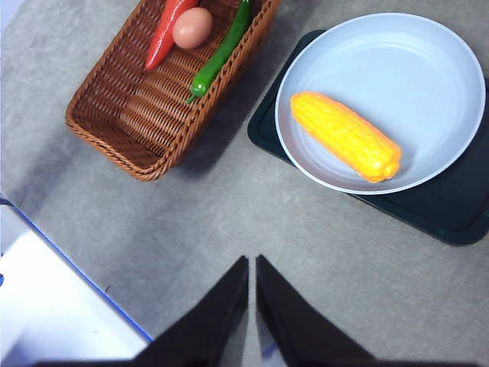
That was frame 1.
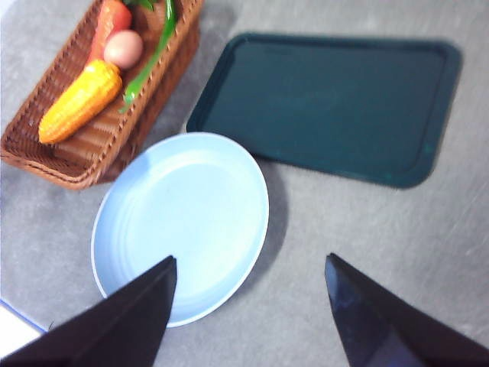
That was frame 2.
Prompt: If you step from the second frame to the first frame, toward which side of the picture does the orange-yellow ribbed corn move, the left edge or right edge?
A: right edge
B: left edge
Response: A

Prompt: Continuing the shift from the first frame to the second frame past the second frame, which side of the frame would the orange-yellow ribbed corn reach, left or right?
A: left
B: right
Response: A

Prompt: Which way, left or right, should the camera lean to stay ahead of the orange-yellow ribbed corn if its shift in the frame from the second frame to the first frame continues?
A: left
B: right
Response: B

